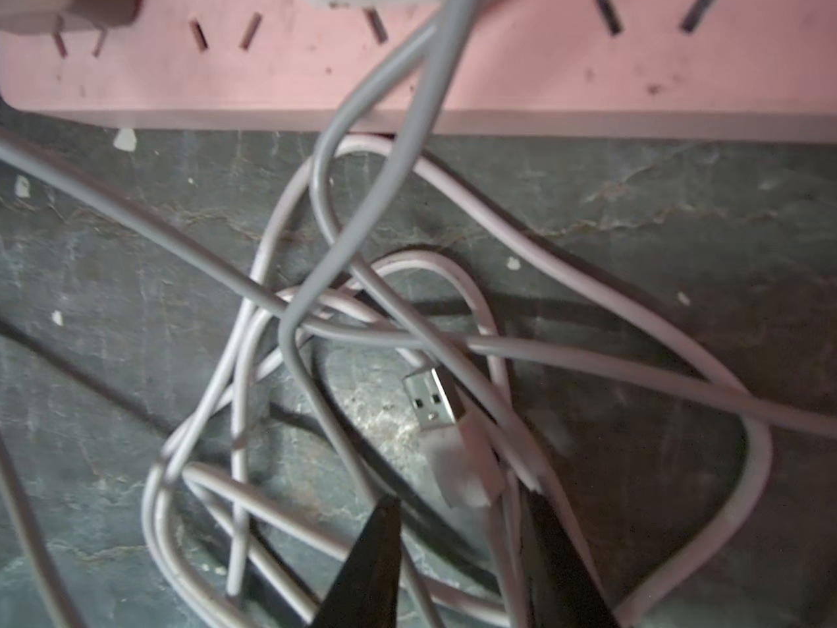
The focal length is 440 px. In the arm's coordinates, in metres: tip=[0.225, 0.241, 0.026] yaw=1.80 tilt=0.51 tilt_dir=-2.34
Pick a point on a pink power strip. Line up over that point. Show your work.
Pink power strip: at (740, 12)
Spot straight below the gripper: (464, 509)
Offset right in the image ≈ 0.048 m
Offset up in the image ≈ 0.090 m
Image right, in the arm's axes = (cos(yaw), sin(yaw)) = (cos(1.80), sin(1.80)) = (-0.227, 0.974)
Image up, in the arm's axes = (-sin(yaw), cos(yaw)) = (-0.974, -0.227)
Move = offset right * image right + offset up * image up = 0.048 * (-0.227, 0.974) + 0.090 * (-0.974, -0.227) = (-0.099, 0.026) m
Goal = tip + move = (0.225, 0.241) + (-0.099, 0.026) = (0.126, 0.267) m
Distance to move = sqrt((-0.099)^2 + 0.026^2) = 0.102 m
Lined up to begin with (within 0.02 m)? 0.102 >= 0.02, so no
